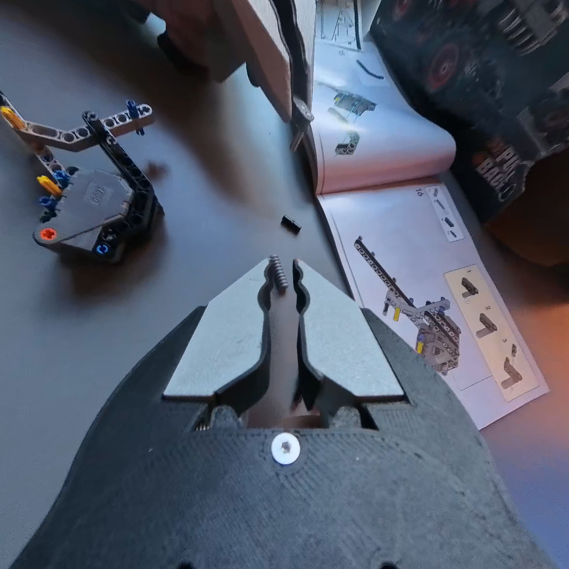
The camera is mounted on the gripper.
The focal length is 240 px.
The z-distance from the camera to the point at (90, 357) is 0.136 m.
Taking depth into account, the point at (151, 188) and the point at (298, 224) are 0.100 m apart.
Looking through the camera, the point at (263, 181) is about 0.191 m away.
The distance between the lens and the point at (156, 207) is 0.155 m.
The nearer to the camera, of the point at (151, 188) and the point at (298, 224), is the point at (151, 188).
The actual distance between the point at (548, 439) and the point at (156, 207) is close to 0.318 m.
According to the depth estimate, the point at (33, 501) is 0.115 m from the camera.
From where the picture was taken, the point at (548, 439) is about 0.172 m away.
